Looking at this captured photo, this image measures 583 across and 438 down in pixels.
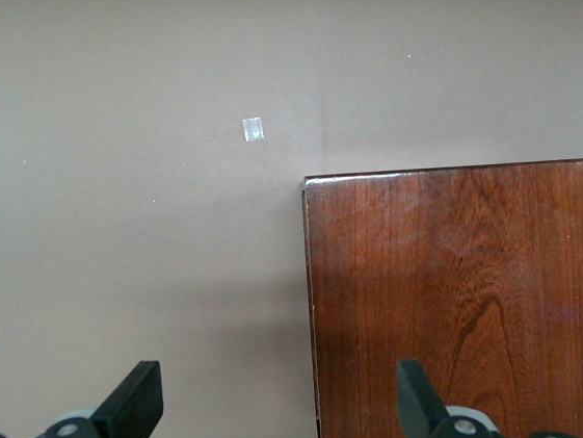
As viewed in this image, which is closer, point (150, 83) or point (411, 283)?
point (411, 283)

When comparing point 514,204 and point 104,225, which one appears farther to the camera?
point 104,225

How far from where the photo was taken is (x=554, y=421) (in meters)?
0.355

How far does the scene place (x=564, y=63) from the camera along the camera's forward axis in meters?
0.542

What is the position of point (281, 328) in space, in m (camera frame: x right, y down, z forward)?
(-0.015, 0.153, 0.560)

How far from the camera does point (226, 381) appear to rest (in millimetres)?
565

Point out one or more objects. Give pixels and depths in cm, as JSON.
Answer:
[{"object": "box", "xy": [454, 310], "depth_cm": 34.7}]

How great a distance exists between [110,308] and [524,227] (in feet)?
1.691

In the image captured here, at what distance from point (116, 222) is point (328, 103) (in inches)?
13.01

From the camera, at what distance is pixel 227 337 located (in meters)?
0.561

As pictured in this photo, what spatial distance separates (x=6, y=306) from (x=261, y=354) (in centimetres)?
36.4

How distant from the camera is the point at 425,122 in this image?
0.546 metres

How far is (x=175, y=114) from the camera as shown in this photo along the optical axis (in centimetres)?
54.3

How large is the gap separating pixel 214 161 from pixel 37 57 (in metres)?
0.271

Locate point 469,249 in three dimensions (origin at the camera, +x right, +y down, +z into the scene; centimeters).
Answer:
(15.3, 2.6, 34.4)

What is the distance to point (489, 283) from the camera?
346 millimetres

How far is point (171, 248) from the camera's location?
55.4 centimetres

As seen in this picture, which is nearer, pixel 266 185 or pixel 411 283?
pixel 411 283
